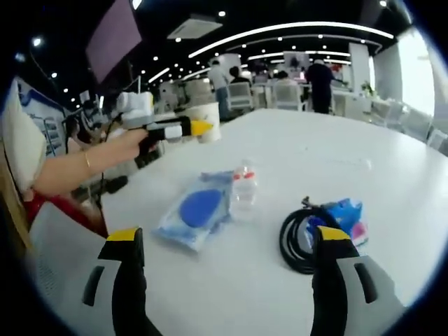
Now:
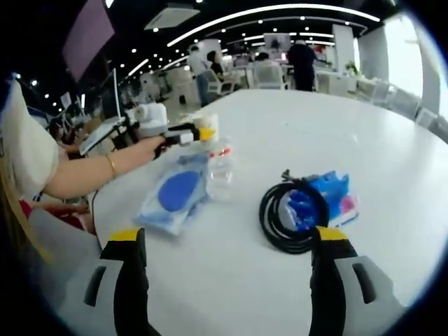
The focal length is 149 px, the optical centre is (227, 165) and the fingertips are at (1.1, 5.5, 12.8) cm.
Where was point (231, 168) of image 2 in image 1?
[255, 192]
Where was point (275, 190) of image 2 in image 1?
[295, 215]
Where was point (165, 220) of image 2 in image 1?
[187, 236]
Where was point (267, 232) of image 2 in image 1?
[285, 254]
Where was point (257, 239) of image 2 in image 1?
[275, 261]
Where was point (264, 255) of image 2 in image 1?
[282, 276]
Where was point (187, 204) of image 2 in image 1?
[209, 222]
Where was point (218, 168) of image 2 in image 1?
[242, 190]
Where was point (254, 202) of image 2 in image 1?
[275, 225]
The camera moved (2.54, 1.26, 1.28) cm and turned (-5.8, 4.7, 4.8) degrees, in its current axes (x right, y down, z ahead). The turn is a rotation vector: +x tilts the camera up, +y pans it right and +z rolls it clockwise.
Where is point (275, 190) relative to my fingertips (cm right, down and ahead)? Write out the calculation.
In image 1: (295, 215)
Lens distortion: too large to triangulate
Depth ≈ 22.2 cm
Right of the camera ≈ 7.5 cm
Down from the camera ≈ 3.9 cm
Offset = (right, down, depth) − fingertips = (7.5, 3.9, 22.2) − (1.1, 5.5, 12.8) = (6.4, -1.6, 9.4) cm
Between the fingers? no
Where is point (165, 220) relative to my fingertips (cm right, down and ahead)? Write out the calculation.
In image 1: (187, 236)
Lens distortion: too large to triangulate
Depth ≈ 21.0 cm
Right of the camera ≈ -9.8 cm
Down from the camera ≈ 8.9 cm
Offset = (right, down, depth) − fingertips = (-9.8, 8.9, 21.0) − (1.1, 5.5, 12.8) = (-10.9, 3.4, 8.2) cm
Between the fingers? no
